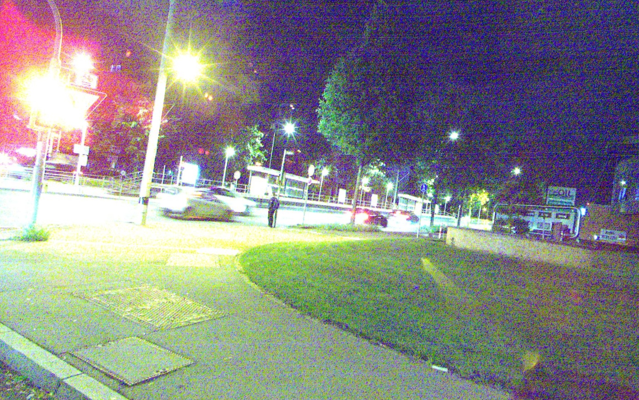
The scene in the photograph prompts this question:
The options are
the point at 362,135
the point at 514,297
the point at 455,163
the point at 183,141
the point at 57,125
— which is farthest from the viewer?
the point at 183,141

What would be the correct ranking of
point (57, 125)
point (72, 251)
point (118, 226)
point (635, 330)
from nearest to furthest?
point (635, 330) → point (72, 251) → point (57, 125) → point (118, 226)

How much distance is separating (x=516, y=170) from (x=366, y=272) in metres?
57.4

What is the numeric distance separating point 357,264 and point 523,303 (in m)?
2.82

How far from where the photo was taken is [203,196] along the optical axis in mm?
23158

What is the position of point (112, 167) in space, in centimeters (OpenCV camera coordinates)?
(-3147, -476, 6332)

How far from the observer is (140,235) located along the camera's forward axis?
438 inches

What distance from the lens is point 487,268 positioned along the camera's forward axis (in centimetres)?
644

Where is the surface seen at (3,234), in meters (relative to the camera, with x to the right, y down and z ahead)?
(-7.03, 0.73, 9.40)

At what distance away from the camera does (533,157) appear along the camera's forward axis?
226ft

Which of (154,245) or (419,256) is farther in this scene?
(154,245)

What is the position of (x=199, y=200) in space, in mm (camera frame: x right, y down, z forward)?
(-5635, 17, 19290)

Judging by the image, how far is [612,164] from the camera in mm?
53628

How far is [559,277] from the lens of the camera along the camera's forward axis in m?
6.03

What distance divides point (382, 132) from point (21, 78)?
43756mm

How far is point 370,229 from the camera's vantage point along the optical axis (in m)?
24.5

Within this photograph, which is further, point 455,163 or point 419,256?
point 455,163

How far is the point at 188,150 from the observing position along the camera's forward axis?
2856 inches

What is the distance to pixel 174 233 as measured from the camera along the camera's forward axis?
12.4m

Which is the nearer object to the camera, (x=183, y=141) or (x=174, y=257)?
(x=174, y=257)

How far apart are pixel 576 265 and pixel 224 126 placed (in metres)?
55.6

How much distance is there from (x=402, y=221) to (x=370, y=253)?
37.4 m

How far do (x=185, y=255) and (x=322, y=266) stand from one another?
10.3 feet
